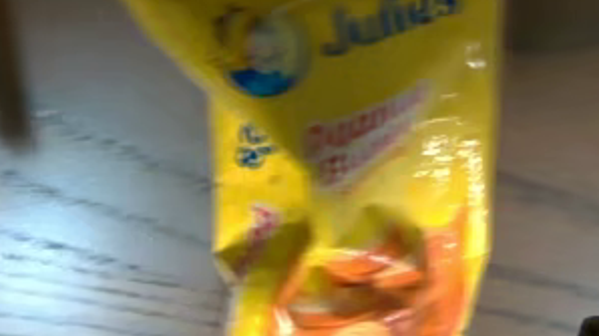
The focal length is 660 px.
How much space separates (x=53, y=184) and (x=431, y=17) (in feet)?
0.246

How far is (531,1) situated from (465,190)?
41 mm

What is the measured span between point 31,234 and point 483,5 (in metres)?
0.092

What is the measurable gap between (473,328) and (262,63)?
0.334ft

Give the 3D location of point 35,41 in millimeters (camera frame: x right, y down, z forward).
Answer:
(-45, -22, 108)

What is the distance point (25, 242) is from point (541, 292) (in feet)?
0.386

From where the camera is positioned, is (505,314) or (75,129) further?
(505,314)

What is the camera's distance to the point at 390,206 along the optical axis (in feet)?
0.356

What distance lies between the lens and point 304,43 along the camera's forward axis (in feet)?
0.293

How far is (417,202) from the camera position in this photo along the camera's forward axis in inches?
4.35

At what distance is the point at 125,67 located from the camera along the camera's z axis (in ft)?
0.374

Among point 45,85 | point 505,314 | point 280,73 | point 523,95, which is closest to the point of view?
point 280,73

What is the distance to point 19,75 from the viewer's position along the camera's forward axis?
0.110 metres

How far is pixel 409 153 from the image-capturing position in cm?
10.5

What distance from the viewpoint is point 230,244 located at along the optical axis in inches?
4.68

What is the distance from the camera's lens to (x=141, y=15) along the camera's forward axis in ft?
0.279

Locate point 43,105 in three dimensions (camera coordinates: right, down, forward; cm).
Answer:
(-4.6, -1.1, 11.4)

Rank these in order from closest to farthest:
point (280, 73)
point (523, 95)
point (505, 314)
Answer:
1. point (280, 73)
2. point (523, 95)
3. point (505, 314)

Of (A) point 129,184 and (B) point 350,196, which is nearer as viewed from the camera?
(B) point 350,196

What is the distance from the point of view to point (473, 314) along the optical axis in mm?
160

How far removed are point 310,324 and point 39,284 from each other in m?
0.057

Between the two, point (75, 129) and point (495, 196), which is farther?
point (495, 196)

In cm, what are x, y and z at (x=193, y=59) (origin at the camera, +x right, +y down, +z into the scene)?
(-1.4, -1.5, 8.7)
